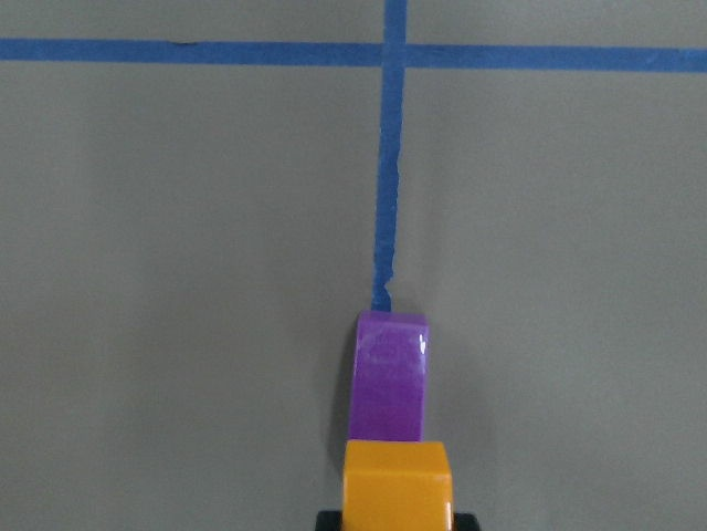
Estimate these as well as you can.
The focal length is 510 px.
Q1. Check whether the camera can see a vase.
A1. no

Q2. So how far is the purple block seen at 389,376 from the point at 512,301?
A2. 69 mm

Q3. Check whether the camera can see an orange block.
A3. yes

